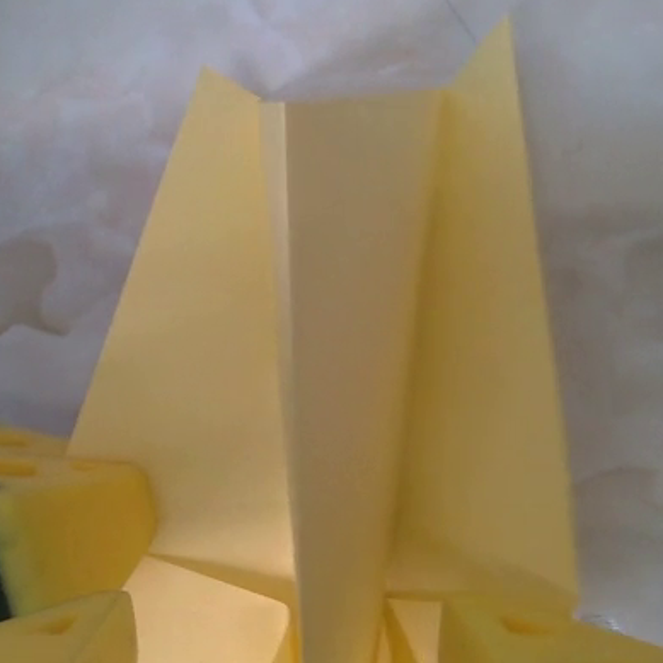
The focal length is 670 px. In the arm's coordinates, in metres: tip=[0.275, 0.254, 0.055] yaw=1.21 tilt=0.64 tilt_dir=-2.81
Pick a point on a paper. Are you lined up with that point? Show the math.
Paper: pixel (324, 380)
Spot straight below the gripper: (352, 576)
Gap right in the picture ≈ -0.005 m
Gap up in the picture ≈ 0.034 m
Picture right, in the arm's axes = (cos(yaw), sin(yaw)) = (cos(1.21), sin(1.21)) = (0.353, 0.936)
Picture up, in the arm's axes = (-sin(yaw), cos(yaw)) = (-0.936, 0.353)
Move = gap right × picture right + gap up × picture up = -0.005 × (0.353, 0.936) + 0.034 × (-0.936, 0.353) = (-0.034, 0.007) m
Target = tip + move = (0.275, 0.254) + (-0.034, 0.007) = (0.241, 0.261) m
Length of the move = √((-0.034)² + 0.007²) = 0.035 m
Lined up (within 0.02 m)? 0.035 ≥ 0.02, so no
